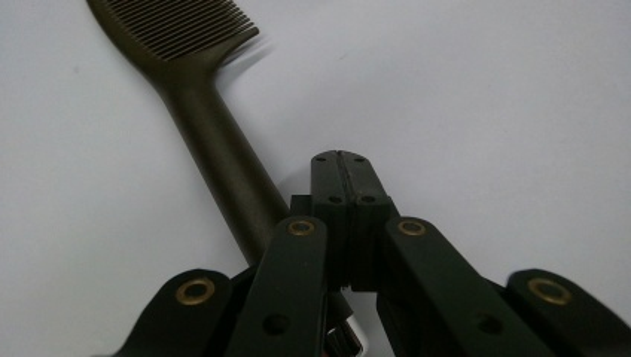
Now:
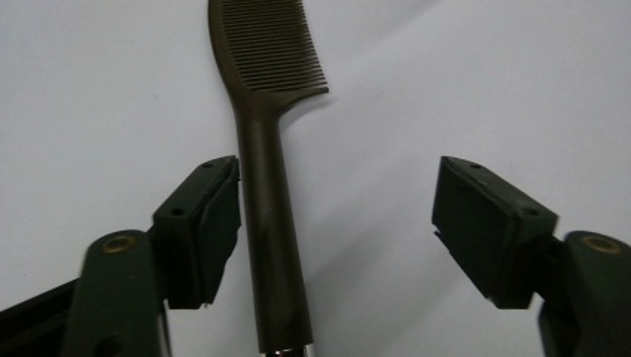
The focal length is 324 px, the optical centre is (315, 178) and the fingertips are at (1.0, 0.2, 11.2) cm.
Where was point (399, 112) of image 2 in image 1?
[369, 74]
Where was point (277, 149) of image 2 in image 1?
[223, 113]
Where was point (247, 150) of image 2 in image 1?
[189, 125]
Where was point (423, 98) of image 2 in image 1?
[397, 57]
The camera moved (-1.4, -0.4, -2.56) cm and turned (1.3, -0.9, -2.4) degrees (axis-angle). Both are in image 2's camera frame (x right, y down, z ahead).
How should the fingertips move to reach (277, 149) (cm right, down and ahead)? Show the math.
In image 1: (223, 113)
Lens distortion: small
With the camera's turn undone = (223, 113) rotated by (-1.3, 0.9, 2.4) degrees = (231, 117)
Disparity in x = 231 - 277 = -46 px
Pixels from centre = 231 - 315 = -84 px
Depth = (focal length × move right - pixels from centre × move ahead) / disparity = (324 × (-1.4) - (-84) × (-2.56)) / (-46) = (-453.6 - 215.04) / (-46) = -668.64 / (-46) = 14.5 cm
Right of the camera = (x - centre x) × depth / focal length = (277 - 315) × 14.5 / 324 = -1.7 cm
Down from the camera = (y - centre y) × depth / focal length = (149 - 178) × 14.5 / 324 = -1.3 cm
Offset = (right, down, depth) - fingertips = (-1.7, -1.3, 14.5) - (1.0, 0.2, 11.2) = (-2.7, -1.5, 3.3) cm
Would the fingertips close on that exact spot? no
